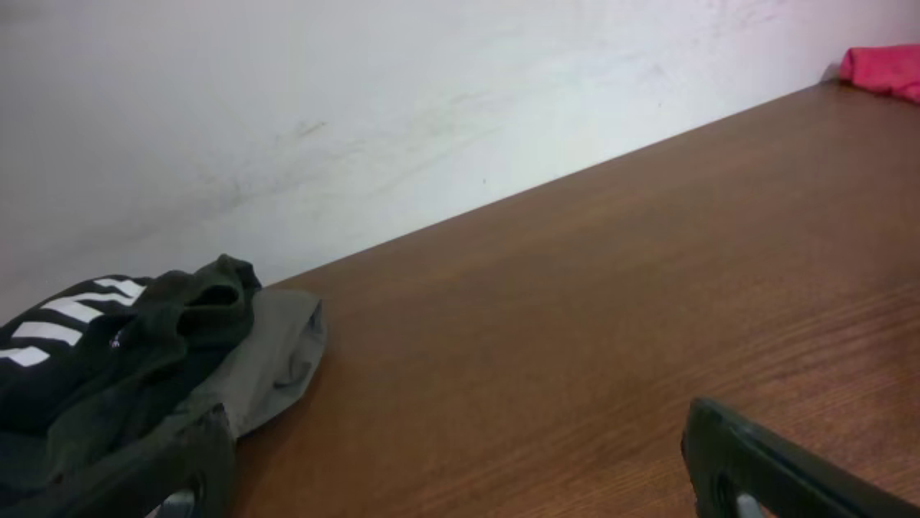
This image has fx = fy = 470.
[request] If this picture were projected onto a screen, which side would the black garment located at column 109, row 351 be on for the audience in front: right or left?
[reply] left
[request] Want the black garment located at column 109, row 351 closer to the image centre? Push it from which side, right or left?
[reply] left
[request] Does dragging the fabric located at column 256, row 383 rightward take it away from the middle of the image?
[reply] no
